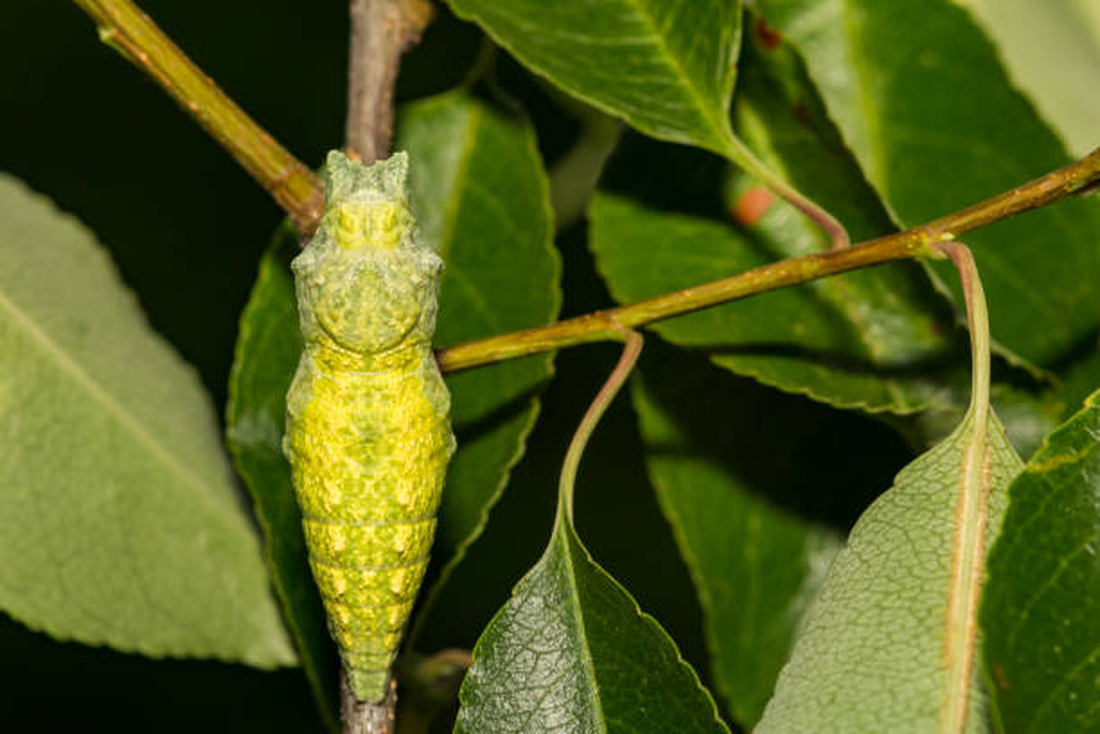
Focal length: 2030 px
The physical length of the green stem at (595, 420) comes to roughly 0.011 m.
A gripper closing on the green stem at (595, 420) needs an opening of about 0.001 m.
